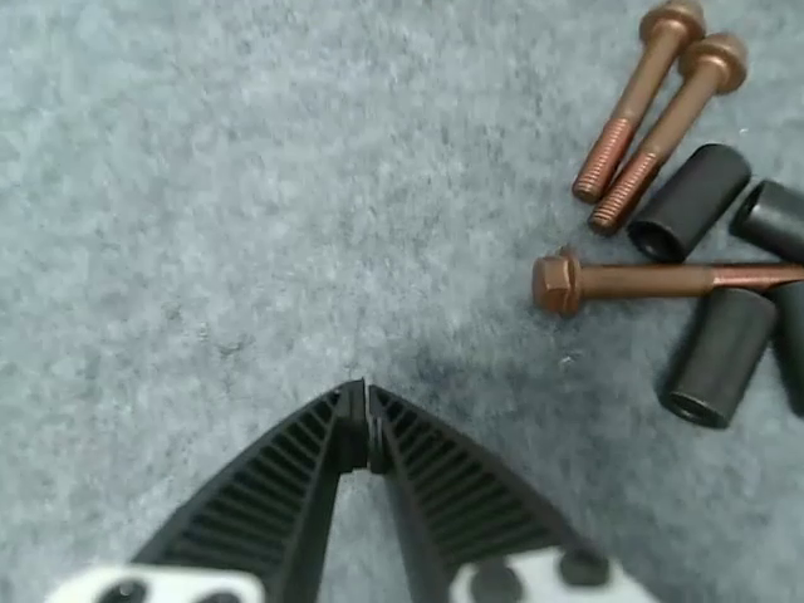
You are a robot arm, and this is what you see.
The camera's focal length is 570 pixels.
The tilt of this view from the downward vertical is 20 deg.
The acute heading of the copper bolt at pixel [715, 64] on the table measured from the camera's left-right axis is 58 deg.
